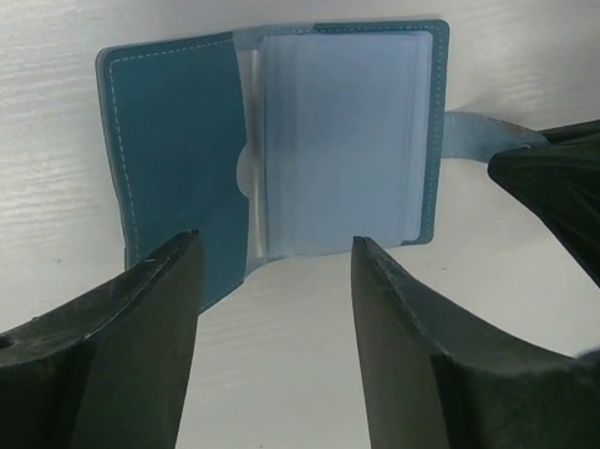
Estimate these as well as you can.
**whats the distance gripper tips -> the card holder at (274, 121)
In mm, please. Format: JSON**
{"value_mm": 86}

